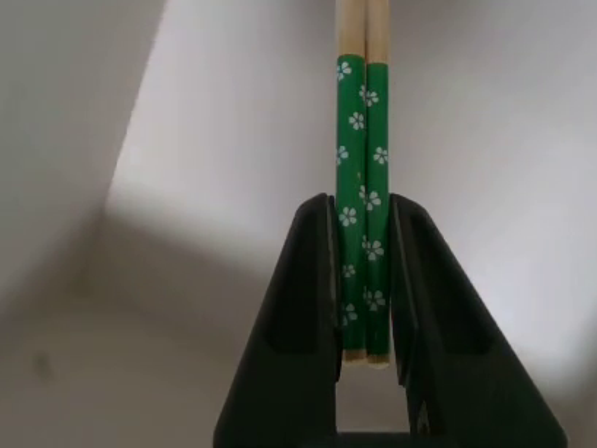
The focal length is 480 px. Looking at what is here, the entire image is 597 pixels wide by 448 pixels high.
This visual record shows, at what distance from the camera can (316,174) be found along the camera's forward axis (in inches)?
10.71

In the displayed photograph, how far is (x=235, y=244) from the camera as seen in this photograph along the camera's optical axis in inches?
11.43

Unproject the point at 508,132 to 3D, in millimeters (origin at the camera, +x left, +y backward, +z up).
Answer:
(-116, -257, 51)

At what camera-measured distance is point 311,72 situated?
26.1 centimetres

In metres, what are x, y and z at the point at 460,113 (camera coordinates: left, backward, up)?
(-0.090, -0.258, 0.061)

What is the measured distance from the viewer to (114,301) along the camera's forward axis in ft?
1.009

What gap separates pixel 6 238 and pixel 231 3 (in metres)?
0.158

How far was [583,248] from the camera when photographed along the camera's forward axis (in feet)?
0.867

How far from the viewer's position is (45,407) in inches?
8.60

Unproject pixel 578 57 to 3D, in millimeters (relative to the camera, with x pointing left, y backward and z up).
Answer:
(-150, -245, 89)

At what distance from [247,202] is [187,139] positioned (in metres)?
0.049

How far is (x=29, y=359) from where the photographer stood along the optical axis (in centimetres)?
24.1

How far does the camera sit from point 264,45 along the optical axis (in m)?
0.259

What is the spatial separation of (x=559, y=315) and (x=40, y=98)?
11.38 inches

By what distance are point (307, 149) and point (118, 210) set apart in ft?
0.397

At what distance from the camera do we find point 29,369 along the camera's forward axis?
0.771ft

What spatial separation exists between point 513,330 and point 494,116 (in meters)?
0.128

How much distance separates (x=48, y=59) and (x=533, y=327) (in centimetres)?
28.3
